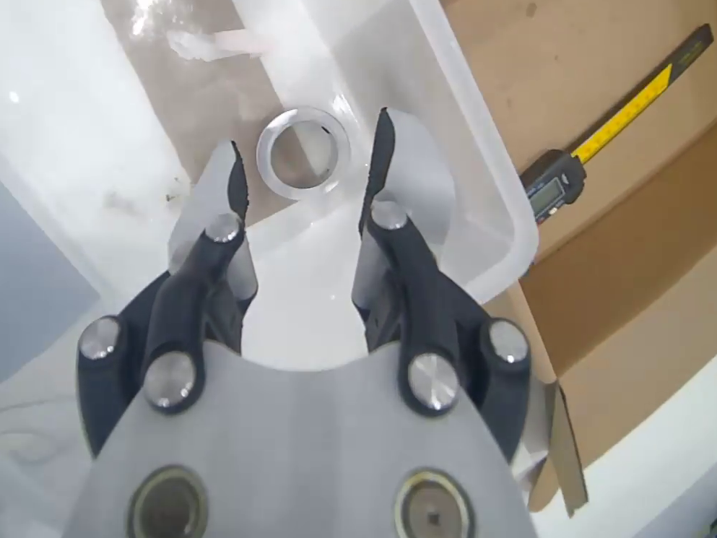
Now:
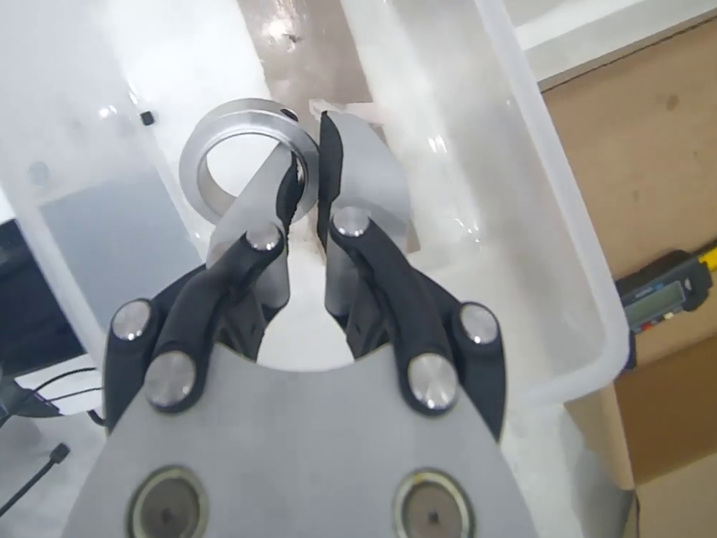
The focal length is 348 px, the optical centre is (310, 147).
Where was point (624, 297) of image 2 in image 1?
hidden
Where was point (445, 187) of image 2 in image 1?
[336, 118]
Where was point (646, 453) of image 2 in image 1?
[557, 340]
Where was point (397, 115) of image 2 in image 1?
[274, 43]
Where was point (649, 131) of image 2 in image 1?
[516, 38]
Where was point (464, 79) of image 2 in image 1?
out of view
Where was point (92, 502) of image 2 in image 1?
on the gripper
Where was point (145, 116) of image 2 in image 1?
out of view
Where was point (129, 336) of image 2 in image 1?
on the gripper
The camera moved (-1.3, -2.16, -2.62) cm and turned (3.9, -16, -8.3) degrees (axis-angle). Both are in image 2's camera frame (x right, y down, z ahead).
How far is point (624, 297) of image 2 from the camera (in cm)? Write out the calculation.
Match in image 1: hidden, so can't triangulate
Depth ≈ 19.3 cm
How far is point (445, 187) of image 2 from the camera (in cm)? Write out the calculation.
Match in image 1: (336, 118)
Lens distortion: small
With the camera's turn undone = (336, 118) rotated by (-3.9, 16, 8.3) degrees = (440, 152)
Shift in y = 152 − 187 = -35 px
Pixels from centre = 152 − 147 = 5 px
Depth = (focal length × move down − pixels from centre × move ahead) ÷ shift = (348 × (-2.16) − 5 × (-2.62)) ÷ (-35) = (-751.68 − (-13.1)) ÷ (-35) = -738.58 ÷ (-35) = 21.1 cm
